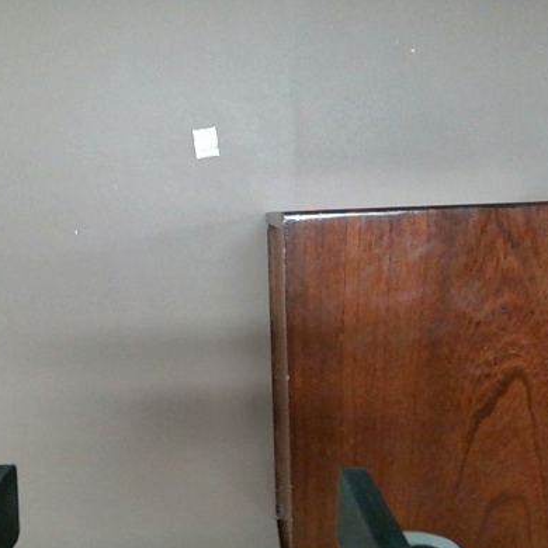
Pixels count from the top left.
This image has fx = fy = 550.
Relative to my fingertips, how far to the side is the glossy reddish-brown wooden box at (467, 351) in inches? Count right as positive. 7
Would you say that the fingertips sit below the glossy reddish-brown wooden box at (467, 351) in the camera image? yes
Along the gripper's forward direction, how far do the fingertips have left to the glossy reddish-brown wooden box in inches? 8
